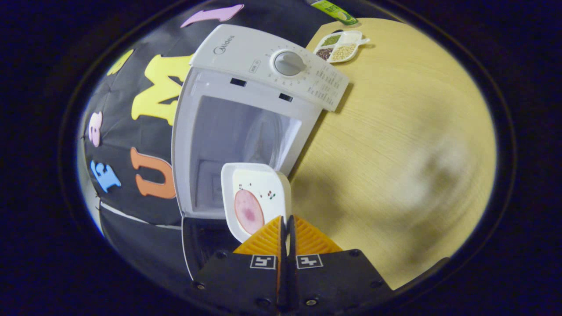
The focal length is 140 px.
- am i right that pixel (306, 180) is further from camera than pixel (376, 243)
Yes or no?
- yes
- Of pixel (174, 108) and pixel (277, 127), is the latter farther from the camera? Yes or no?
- no
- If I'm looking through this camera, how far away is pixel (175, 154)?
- 17.3cm
